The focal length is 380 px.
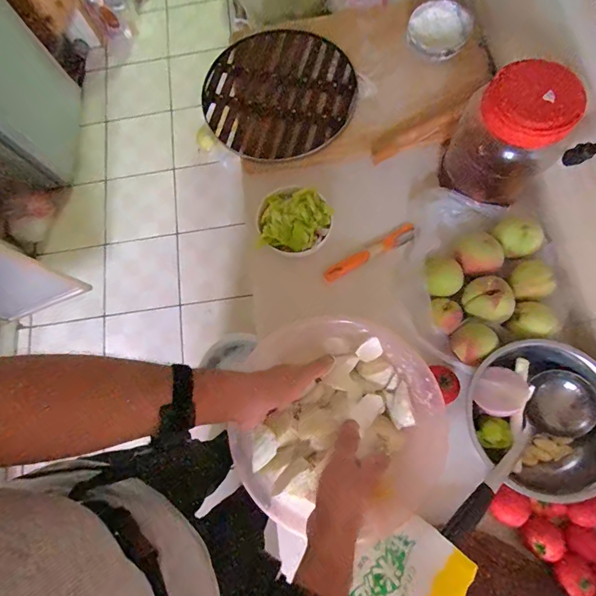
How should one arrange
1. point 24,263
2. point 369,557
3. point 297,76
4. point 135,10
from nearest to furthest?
point 369,557 → point 297,76 → point 24,263 → point 135,10

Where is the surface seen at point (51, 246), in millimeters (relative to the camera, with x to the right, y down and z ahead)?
(-1030, -214, 1571)

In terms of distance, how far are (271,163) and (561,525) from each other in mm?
700

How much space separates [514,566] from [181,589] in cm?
42.7

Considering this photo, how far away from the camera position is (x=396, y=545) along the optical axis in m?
0.447

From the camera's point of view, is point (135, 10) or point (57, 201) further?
point (135, 10)

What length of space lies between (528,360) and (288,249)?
0.403 m

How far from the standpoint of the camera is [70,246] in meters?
1.556

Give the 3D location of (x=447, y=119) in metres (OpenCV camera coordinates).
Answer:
(0.264, -0.317, 0.666)

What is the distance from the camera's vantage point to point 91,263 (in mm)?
1540

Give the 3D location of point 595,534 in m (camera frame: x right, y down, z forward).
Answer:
(0.390, 0.310, 0.493)

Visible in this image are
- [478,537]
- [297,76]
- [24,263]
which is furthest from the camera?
[24,263]

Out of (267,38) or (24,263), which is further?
(24,263)

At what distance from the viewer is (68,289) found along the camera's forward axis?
133.4 centimetres

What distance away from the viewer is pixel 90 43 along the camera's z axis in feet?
5.768

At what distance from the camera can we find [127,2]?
68.88 inches

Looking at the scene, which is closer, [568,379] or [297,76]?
[568,379]

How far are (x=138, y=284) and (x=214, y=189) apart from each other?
1.629 feet

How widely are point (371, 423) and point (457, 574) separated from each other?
0.205m

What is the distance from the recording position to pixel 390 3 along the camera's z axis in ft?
2.433

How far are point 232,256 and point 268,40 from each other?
2.872 feet

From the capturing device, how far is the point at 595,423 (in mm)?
526

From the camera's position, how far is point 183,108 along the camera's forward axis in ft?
5.870
